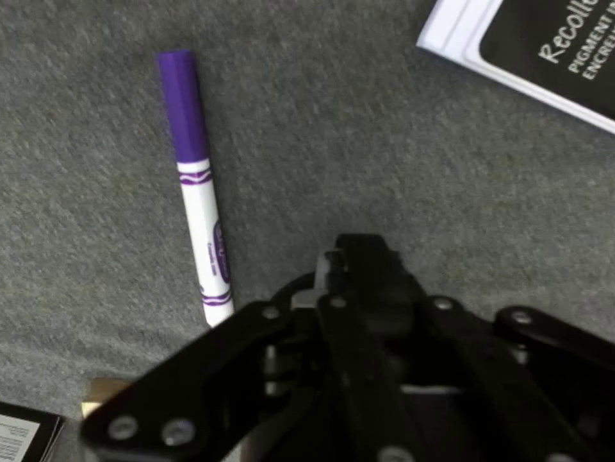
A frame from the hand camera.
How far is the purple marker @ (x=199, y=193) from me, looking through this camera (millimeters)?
215 mm
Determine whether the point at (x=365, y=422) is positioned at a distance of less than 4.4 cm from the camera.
no
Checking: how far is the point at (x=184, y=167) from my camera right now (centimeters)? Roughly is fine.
21 cm
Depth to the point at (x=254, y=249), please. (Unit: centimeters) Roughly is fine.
24 cm
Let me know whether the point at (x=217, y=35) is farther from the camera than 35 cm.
no
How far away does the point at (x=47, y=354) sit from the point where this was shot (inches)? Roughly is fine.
11 in
